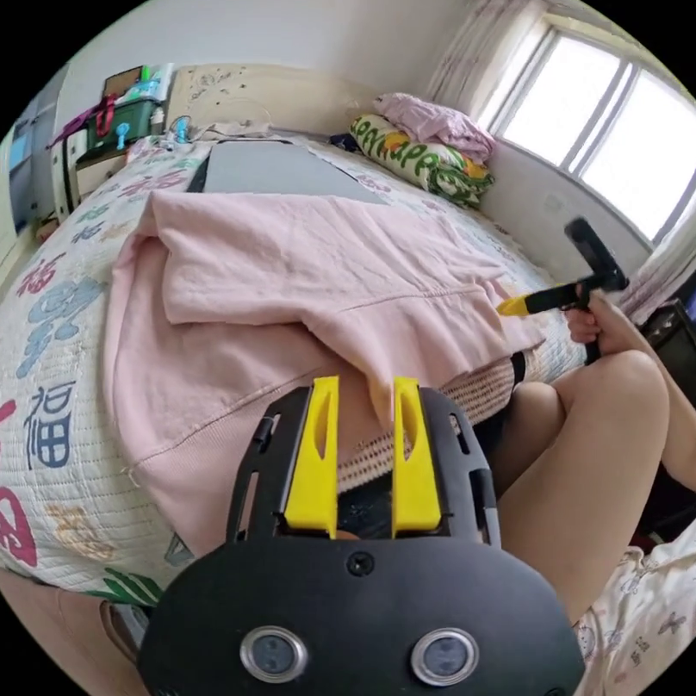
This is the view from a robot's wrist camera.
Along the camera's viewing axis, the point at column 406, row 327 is 0.266 metres out.
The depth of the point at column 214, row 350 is 0.200 metres.
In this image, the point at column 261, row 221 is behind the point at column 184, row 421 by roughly 0.127 metres.
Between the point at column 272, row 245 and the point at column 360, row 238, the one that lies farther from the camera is the point at column 360, row 238.
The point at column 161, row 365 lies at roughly 0.185 metres from the camera.
